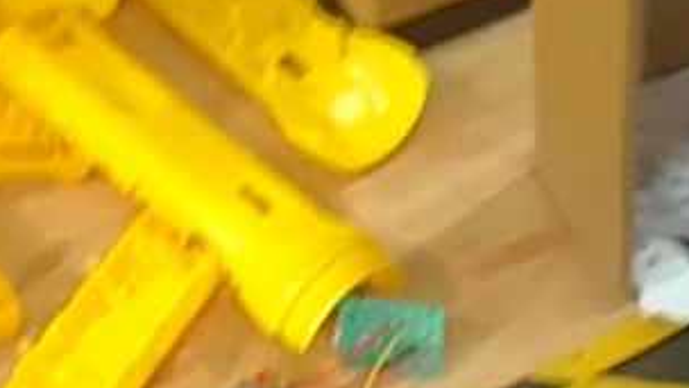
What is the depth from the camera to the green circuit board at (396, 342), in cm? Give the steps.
Opposite edges: (331, 337), (447, 336)
True size across the line of sight: about 3.8 cm
Size in the image = sqrt((447 - 331)^2 + (337 - 336)^2) = 116 px
Focal length: about 1280 px
Depth = focal length * true size / size in the image = 1280 * 3.8 / 116 = 41.9 cm
